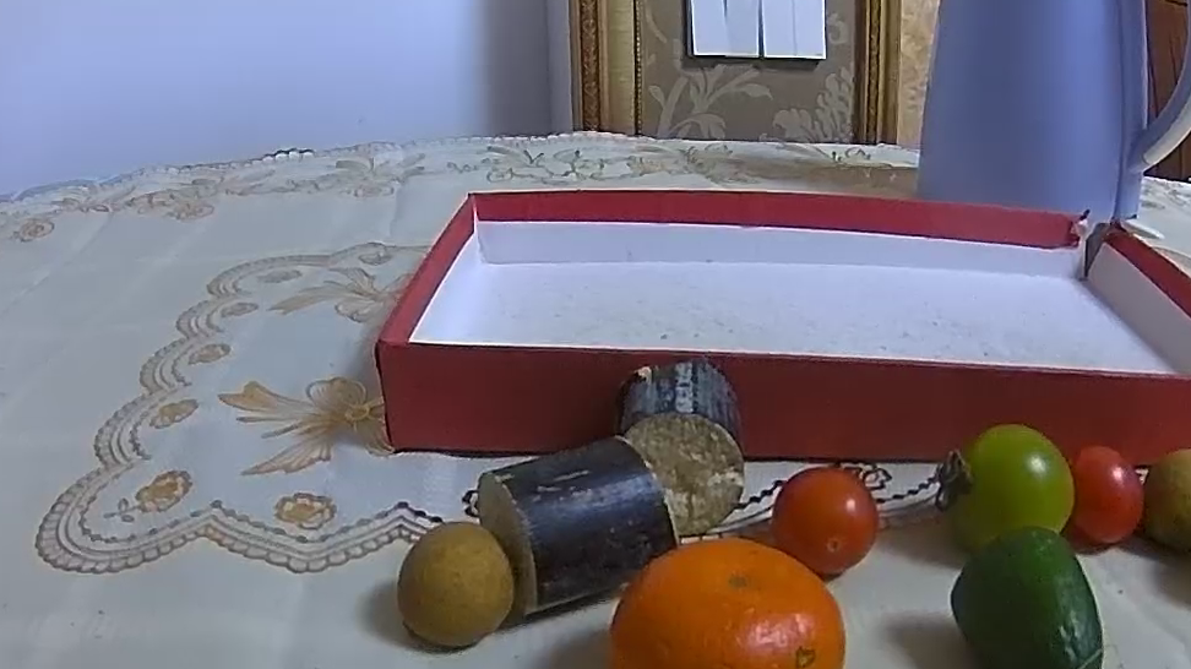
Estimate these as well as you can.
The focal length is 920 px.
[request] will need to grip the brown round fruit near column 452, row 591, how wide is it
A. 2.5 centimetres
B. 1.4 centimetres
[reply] A
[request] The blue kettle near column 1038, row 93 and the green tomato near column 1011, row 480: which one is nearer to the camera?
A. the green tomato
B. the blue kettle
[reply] A
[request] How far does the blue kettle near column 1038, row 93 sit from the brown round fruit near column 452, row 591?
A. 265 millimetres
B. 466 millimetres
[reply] B
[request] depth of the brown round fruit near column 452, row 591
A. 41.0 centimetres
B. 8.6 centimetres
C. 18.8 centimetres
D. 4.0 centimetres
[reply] C
